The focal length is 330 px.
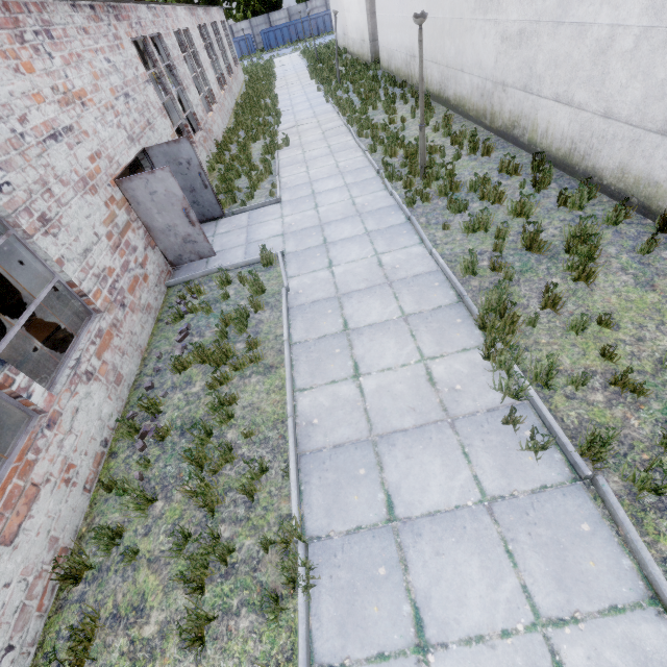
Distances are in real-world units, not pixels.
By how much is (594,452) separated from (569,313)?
2.31 m

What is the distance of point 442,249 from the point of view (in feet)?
22.1

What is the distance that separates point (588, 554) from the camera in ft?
10.0

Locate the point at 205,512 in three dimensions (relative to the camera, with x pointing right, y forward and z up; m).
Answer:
(-1.56, 4.06, -2.18)

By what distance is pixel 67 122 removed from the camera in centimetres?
591

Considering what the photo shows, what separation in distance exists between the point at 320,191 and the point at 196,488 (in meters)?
8.63

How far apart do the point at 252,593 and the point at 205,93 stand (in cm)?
2005

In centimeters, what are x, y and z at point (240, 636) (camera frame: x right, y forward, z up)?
(-89, 318, -288)

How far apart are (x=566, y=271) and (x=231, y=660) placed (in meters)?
6.78

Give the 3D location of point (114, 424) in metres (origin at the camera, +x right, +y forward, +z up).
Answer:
(-3.45, 5.25, -1.44)

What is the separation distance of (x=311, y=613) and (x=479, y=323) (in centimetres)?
401

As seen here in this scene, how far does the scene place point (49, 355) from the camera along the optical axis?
270 inches

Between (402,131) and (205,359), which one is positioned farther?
(402,131)

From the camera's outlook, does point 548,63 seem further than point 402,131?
No

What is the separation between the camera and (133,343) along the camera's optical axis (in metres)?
6.21

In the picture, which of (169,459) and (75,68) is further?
(75,68)

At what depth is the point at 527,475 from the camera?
3.61 metres

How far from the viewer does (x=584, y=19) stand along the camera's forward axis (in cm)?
634

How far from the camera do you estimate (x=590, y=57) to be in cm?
641

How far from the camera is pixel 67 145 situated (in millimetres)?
5766

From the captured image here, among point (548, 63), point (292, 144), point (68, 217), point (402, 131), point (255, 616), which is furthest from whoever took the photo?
point (292, 144)

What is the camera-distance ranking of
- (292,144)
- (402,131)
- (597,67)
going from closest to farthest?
(597,67) < (402,131) < (292,144)

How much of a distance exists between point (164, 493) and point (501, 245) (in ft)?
22.1
